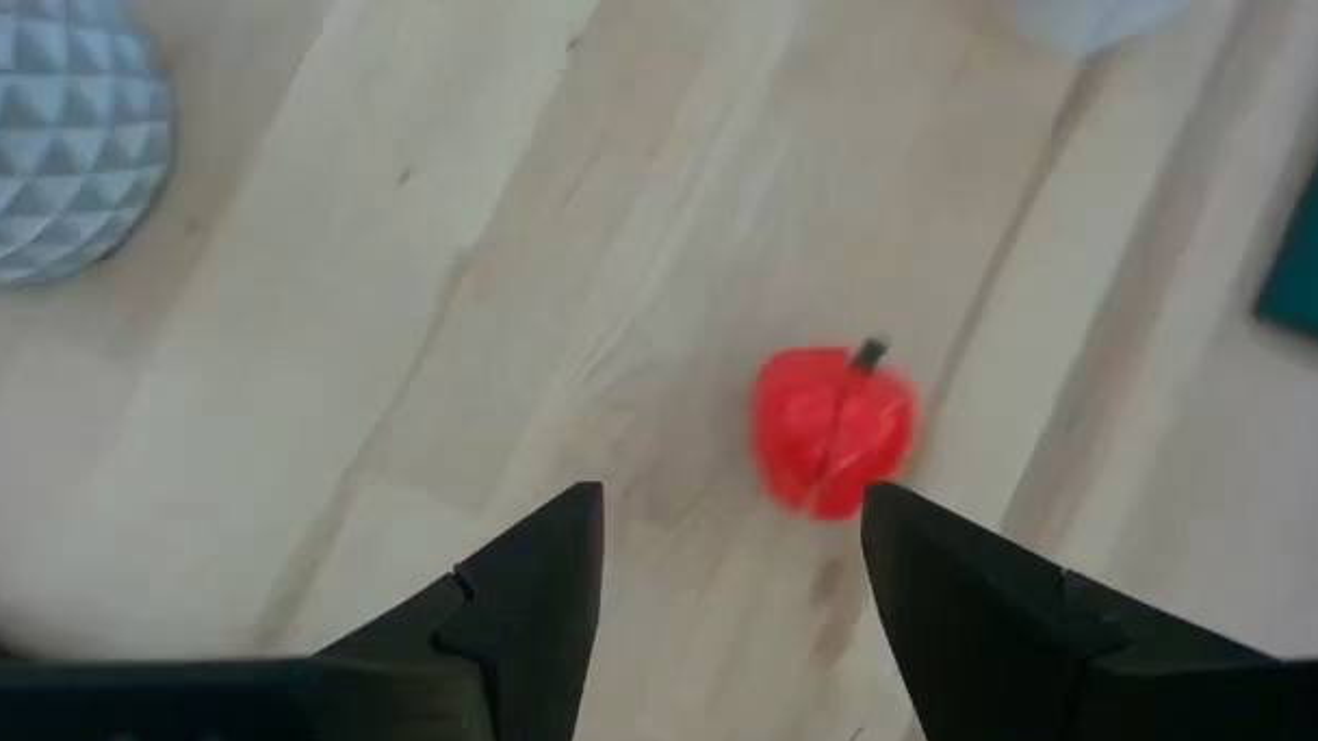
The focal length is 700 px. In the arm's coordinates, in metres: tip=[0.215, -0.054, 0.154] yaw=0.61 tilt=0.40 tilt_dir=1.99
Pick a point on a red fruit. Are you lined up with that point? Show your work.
Red fruit: at (831, 404)
Going straight down, the gripper lands at: (669, 463)
Error right in the picture ≈ 0.048 m
Error up in the picture ≈ 0.021 m
Picture right, in the arm's axes = (cos(yaw), sin(yaw)) = (cos(0.61), sin(0.61)) = (0.820, 0.573)
Picture up, in the arm's axes = (-sin(yaw), cos(yaw)) = (-0.573, 0.820)
Move = error right × picture right + error up × picture up = 0.048 × (0.820, 0.573) + 0.021 × (-0.573, 0.820) = (0.027, 0.045) m
Goal = tip + move = (0.215, -0.054) + (0.027, 0.045) = (0.242, -0.009) m
Distance to move = √(0.027² + 0.045²) = 0.052 m
Lined up (within 0.02 m)? 0.052 ≥ 0.02, so no
